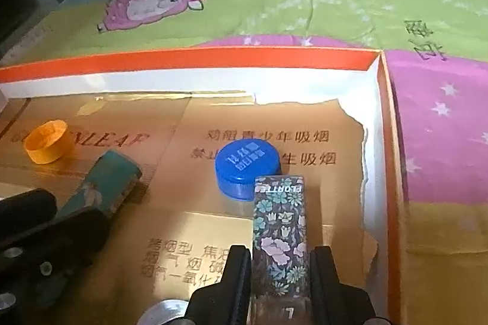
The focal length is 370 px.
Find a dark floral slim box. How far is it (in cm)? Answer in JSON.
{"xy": [281, 236], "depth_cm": 12.8}
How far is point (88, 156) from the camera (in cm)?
18.8
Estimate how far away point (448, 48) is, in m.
0.242
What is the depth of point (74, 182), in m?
0.175
